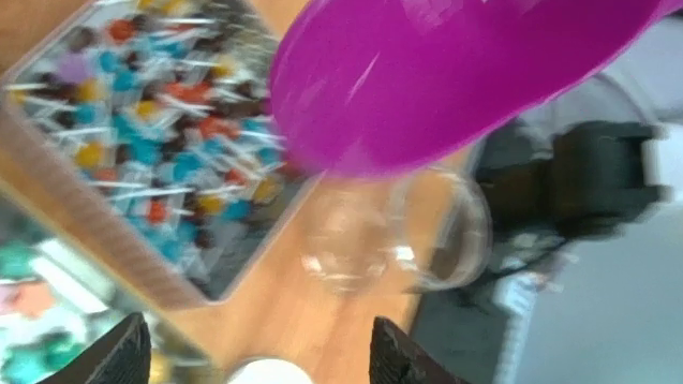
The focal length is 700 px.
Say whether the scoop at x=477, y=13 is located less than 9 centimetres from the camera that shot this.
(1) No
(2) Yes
1
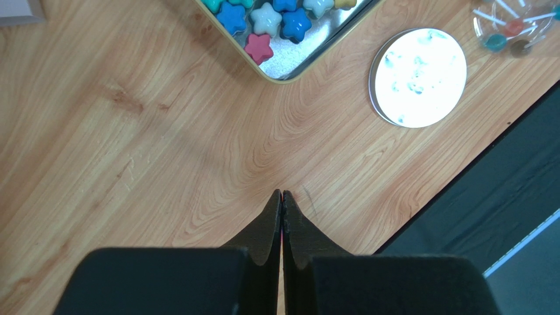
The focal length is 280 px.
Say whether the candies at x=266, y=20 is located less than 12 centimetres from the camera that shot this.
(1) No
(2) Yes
1
